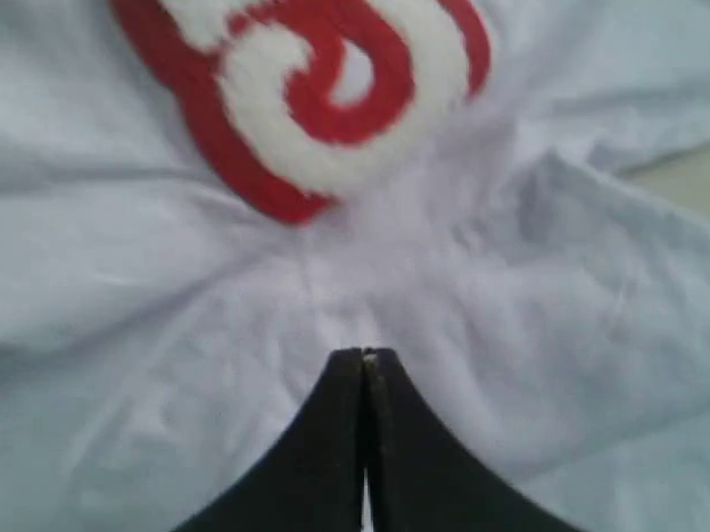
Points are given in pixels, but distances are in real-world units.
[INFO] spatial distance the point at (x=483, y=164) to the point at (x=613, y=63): 6 cm
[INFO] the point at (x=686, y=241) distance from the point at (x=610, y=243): 3 cm
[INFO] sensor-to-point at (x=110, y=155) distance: 19 cm
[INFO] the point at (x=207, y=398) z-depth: 18 cm
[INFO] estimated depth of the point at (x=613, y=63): 21 cm
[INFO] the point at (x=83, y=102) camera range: 19 cm
